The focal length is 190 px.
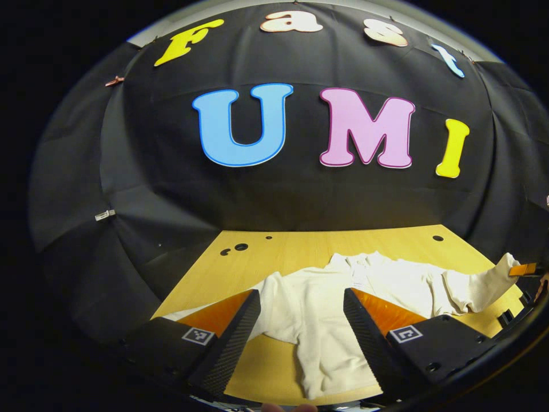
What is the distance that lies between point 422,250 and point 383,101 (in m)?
0.634

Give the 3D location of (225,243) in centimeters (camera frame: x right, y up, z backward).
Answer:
(-20.9, -17.4, -73.2)

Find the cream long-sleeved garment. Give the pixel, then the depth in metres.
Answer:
(329, 303), 0.365 metres

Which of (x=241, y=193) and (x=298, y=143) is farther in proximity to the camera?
(x=241, y=193)

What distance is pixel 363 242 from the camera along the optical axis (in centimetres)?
63.3

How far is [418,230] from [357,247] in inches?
14.04

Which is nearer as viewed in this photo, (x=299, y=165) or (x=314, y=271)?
(x=314, y=271)

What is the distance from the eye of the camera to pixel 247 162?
0.599 m

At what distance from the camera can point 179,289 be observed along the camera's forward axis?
0.460 m

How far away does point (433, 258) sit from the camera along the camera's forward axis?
44.0 cm

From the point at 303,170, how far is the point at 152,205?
2.146 ft

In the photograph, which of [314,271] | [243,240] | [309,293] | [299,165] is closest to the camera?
[309,293]

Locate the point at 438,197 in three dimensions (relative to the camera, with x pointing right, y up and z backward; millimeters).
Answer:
(715, 52, -564)

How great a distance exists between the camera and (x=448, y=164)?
18.96 inches

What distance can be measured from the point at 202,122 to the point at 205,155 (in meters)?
0.138

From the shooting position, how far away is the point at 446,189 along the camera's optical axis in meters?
0.537

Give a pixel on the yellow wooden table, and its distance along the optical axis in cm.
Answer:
(300, 244), 68.1 cm

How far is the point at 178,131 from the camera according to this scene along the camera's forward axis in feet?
1.843

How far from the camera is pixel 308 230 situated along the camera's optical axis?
0.756 meters
